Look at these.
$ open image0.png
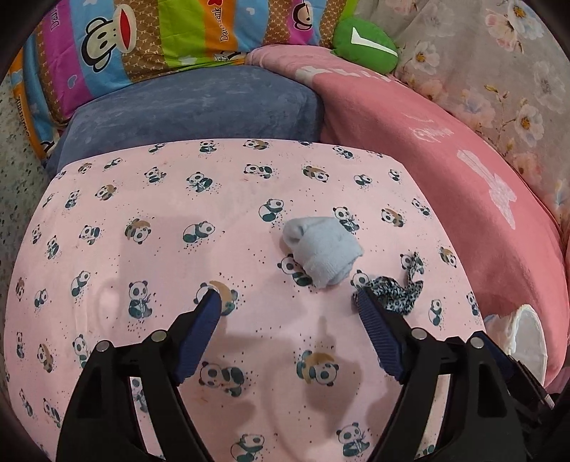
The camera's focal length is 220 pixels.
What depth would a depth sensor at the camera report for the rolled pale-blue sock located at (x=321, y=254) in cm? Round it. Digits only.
17
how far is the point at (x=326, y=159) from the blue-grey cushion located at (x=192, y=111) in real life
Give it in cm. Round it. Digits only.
31
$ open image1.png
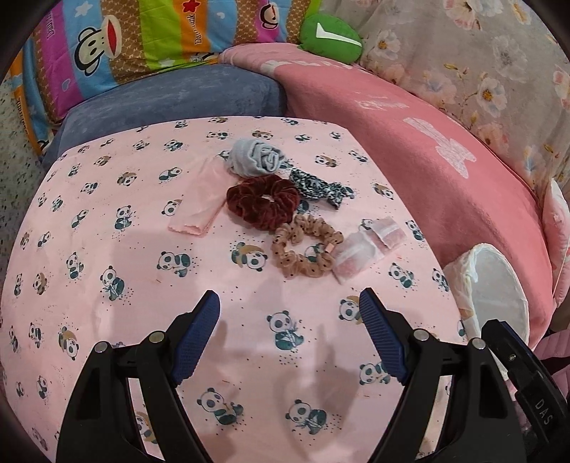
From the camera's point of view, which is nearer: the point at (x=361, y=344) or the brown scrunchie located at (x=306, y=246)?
point at (x=361, y=344)
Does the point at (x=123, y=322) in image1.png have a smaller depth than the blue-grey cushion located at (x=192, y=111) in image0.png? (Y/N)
Y.
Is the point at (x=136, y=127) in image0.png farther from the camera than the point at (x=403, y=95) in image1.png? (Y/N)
N.
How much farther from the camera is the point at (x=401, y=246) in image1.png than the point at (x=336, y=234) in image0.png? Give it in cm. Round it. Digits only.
8
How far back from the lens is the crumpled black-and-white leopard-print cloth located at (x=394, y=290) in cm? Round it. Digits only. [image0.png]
18
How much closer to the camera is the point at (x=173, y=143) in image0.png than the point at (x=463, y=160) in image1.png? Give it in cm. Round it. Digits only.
14
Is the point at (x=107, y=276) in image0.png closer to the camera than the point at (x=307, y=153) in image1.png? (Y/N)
Y.
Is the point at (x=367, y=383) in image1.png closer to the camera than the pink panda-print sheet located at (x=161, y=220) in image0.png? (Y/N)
Y.
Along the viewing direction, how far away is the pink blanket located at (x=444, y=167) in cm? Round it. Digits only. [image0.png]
34
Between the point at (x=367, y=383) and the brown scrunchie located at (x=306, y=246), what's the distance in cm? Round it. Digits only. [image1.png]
15
